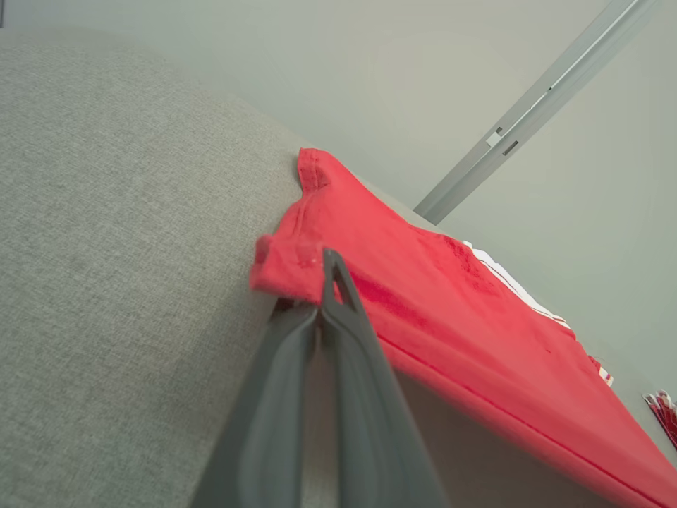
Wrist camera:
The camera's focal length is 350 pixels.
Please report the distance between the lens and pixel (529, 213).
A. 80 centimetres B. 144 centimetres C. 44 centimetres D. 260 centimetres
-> A
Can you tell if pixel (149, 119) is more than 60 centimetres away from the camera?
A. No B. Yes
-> A
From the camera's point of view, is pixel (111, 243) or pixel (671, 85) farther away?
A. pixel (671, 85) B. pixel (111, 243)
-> A
